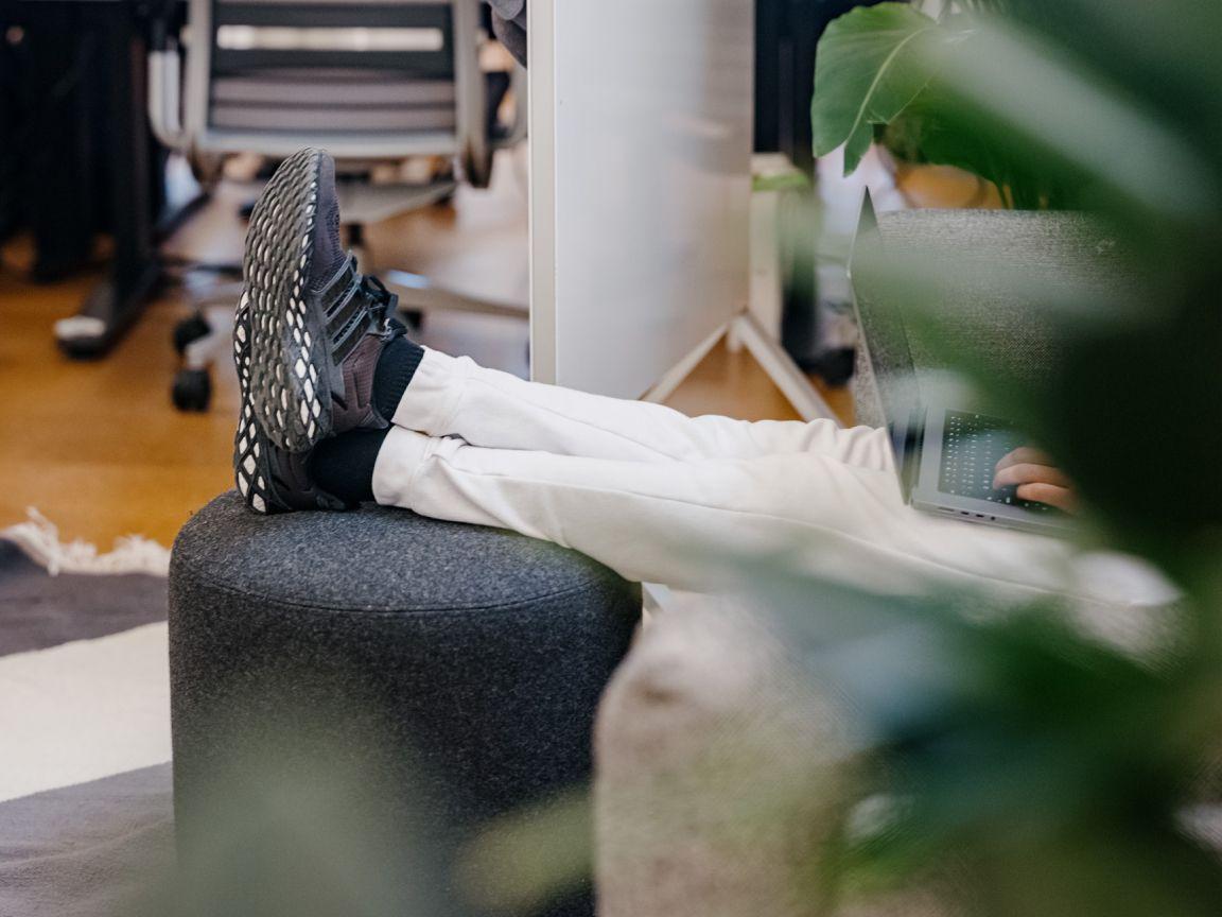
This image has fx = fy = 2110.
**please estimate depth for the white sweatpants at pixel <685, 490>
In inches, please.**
approximately 86.6 in

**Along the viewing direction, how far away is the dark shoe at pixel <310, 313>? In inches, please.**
approximately 90.0 in

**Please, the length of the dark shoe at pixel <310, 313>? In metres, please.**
approximately 0.308 m

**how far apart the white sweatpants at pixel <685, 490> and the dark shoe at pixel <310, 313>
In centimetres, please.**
approximately 45.5 cm

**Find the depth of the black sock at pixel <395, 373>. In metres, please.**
approximately 2.386 m

